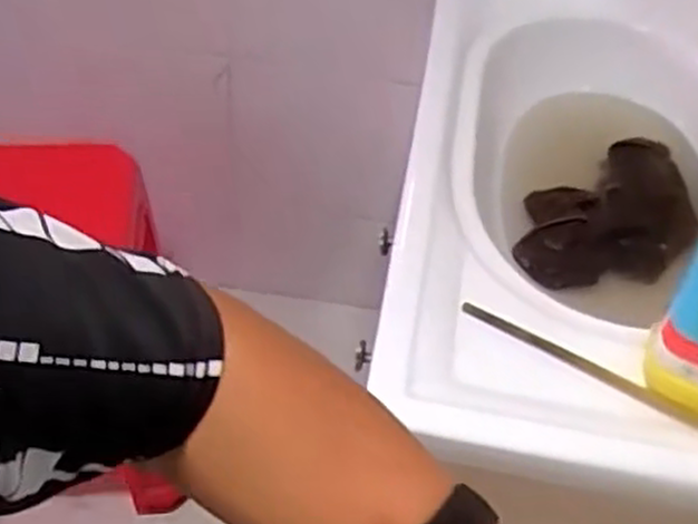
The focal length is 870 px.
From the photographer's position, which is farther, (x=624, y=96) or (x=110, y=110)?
(x=110, y=110)

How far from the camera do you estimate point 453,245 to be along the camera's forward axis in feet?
2.68

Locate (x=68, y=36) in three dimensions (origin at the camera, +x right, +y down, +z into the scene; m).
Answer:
(-0.513, -0.413, 1.588)

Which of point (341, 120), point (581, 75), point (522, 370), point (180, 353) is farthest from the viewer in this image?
point (341, 120)

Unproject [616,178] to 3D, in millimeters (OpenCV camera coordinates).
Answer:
(310, -96, 1017)

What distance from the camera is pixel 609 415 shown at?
659 millimetres

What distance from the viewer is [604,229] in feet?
3.08

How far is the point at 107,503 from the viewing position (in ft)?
4.49

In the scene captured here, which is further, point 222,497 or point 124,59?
point 124,59

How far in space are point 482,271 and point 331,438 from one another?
460 mm

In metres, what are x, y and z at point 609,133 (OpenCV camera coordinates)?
(0.321, -0.159, 1.079)

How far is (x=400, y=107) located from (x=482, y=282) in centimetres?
81.8

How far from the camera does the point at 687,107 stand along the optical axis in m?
1.04

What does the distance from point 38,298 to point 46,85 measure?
1.48m

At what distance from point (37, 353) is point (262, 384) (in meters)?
0.09

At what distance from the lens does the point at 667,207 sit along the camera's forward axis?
0.95 m

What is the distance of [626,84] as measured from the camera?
1.07 m

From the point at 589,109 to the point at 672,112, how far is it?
0.10 meters

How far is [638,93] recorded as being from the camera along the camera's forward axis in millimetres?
1068

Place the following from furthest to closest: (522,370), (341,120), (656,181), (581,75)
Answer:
(341,120) > (581,75) > (656,181) > (522,370)

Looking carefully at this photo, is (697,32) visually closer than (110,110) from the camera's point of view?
Yes

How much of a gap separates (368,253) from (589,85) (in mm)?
697

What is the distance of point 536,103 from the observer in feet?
3.62
